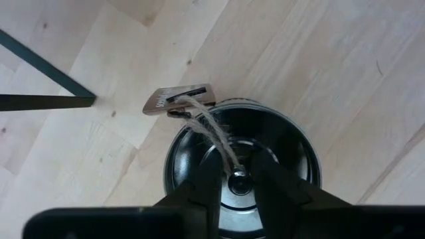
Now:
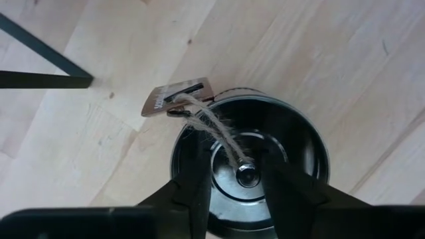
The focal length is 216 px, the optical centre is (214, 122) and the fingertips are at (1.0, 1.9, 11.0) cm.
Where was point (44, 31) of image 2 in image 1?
[51, 53]
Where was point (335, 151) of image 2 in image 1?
[335, 167]
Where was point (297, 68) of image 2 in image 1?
[294, 86]
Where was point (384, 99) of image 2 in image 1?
[380, 118]
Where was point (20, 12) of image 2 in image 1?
[30, 36]
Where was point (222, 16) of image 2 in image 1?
[220, 39]
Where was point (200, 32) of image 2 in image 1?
[200, 53]
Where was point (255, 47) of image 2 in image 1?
[254, 66]
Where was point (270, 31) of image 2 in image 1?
[267, 52]
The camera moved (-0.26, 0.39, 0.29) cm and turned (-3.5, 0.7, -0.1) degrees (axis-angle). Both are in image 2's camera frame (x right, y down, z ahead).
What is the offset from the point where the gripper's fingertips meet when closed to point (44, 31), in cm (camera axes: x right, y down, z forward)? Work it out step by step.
In image 1: (51, 53)
Lens distortion: small
Corrected for the turn = (51, 53) rotated by (3.5, -0.7, 0.1) degrees = (43, 37)
Parallax in y = 37 − 31 = 6 px, too small to triangulate
Estimated depth ≈ 17.6 cm
Right of the camera ≈ -14.1 cm
Down from the camera ≈ -7.5 cm
Offset = (right, down, depth) − fingertips = (-14.1, -7.5, 17.6) − (1.0, 1.9, 11.0) = (-15.1, -9.4, 6.6) cm
Between the fingers? no
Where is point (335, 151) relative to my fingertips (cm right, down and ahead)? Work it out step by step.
In image 1: (335, 167)
Lens distortion: small
Corrected for the turn = (335, 167) rotated by (3.5, -0.7, 0.1) degrees = (330, 153)
Parallax in x = 330 − 335 = -5 px, too small to triangulate
Estimated depth ≈ 17.5 cm
Right of the camera = (x − centre x) × depth / focal length = (335 − 214) × 17.5 / 216 = 9.8 cm
Down from the camera = (y − centre y) × depth / focal length = (151 − 122) × 17.5 / 216 = 2.3 cm
Offset = (right, down, depth) − fingertips = (9.8, 2.3, 17.5) − (1.0, 1.9, 11.0) = (8.8, 0.4, 6.5) cm
Between the fingers? no
